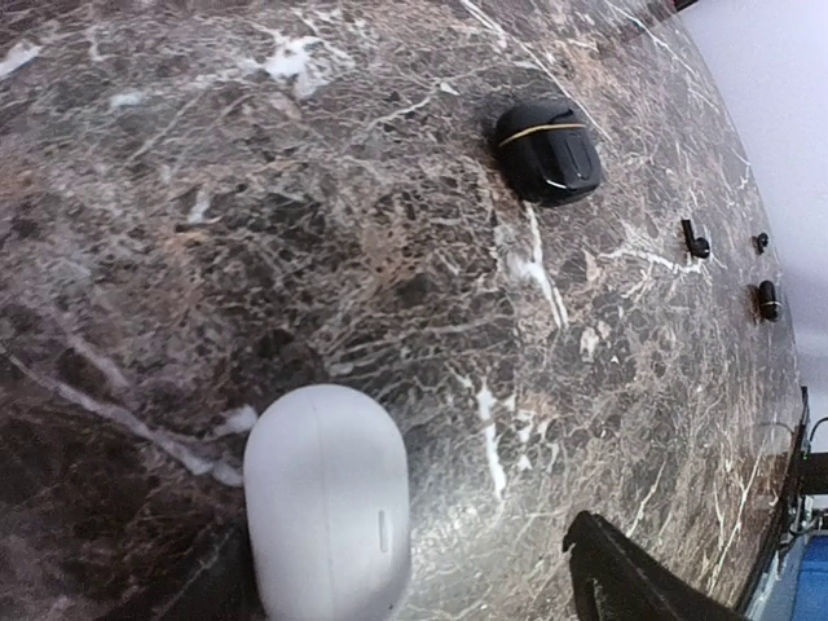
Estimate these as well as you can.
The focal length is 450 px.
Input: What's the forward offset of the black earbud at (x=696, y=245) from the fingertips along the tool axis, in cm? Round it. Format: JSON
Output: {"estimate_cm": 20}
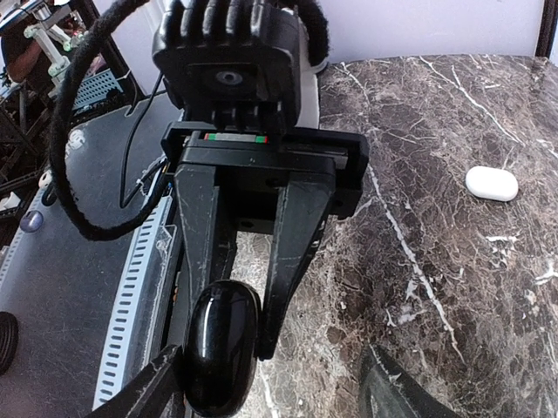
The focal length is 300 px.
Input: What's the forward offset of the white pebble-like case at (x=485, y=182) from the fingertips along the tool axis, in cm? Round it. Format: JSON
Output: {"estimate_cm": 20}
